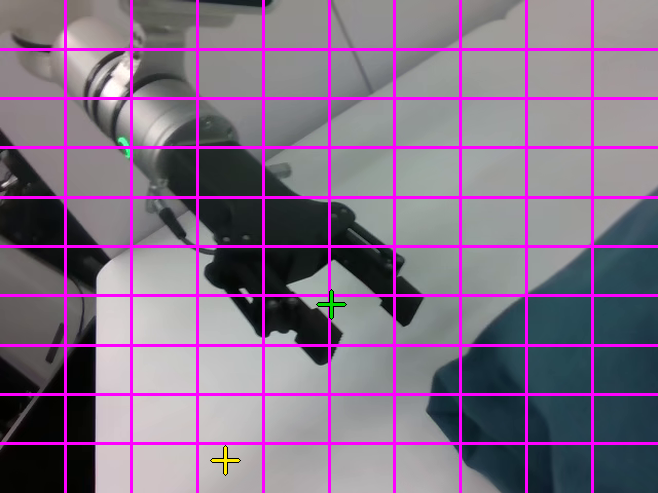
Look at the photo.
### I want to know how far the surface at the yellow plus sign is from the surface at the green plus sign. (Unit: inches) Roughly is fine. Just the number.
6

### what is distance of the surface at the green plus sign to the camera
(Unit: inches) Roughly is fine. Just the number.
20

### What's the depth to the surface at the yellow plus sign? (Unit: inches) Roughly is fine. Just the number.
16

